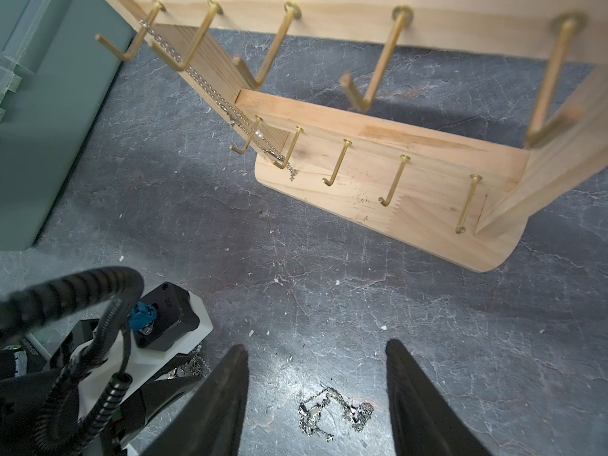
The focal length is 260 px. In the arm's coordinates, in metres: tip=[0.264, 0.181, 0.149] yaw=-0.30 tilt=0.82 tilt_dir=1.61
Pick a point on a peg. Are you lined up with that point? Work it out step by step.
Peg: at (405, 159)
Where the gripper would land, going straight down: (370, 332)
Offset right in the picture ≈ 0.040 m
Offset up in the picture ≈ 0.104 m
Picture right, in the arm's axes = (cos(yaw), sin(yaw)) = (cos(-0.30), sin(-0.30)) = (0.955, -0.296)
Picture up, in the arm's axes = (-sin(yaw), cos(yaw)) = (0.296, 0.955)
Move = offset right * picture right + offset up * picture up = 0.040 * (0.955, -0.296) + 0.104 * (0.296, 0.955) = (0.069, 0.087) m
Goal = tip + move = (0.264, 0.181) + (0.069, 0.087) = (0.333, 0.268) m
Length of the move = sqrt(0.069^2 + 0.087^2) = 0.111 m
Lined up (within 0.02 m)? 0.111 >= 0.02, so no
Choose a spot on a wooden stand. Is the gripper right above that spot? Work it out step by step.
Wooden stand: at (445, 195)
Where the gripper would land, going straight down: (370, 332)
Offset right in the picture ≈ 0.073 m
Offset up in the picture ≈ 0.107 m
Picture right, in the arm's axes = (cos(yaw), sin(yaw)) = (cos(-0.30), sin(-0.30)) = (0.955, -0.296)
Picture up, in the arm's axes = (-sin(yaw), cos(yaw)) = (0.296, 0.955)
Move = offset right * picture right + offset up * picture up = 0.073 * (0.955, -0.296) + 0.107 * (0.296, 0.955) = (0.101, 0.081) m
Goal = tip + move = (0.264, 0.181) + (0.101, 0.081) = (0.365, 0.262) m
Length of the move = sqrt(0.101^2 + 0.081^2) = 0.129 m
Lined up (within 0.02 m)? 0.129 >= 0.02, so no
